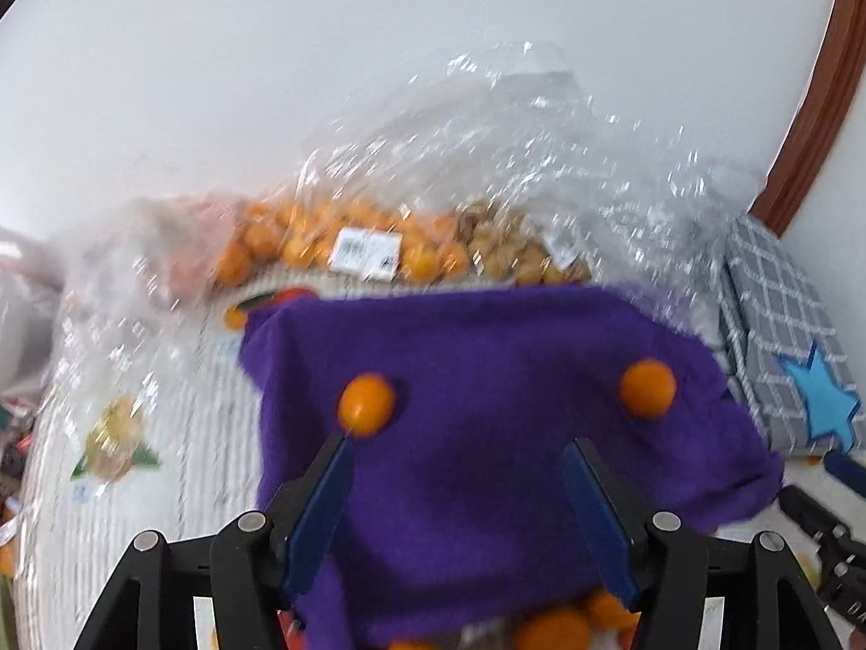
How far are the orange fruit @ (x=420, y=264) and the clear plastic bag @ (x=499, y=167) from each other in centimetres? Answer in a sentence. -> It comes to 12.3 cm.
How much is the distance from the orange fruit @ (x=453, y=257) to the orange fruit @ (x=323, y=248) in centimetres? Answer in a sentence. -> That's roughly 11.4 cm.
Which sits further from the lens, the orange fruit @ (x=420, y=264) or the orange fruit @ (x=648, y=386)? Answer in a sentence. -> The orange fruit @ (x=420, y=264) is further.
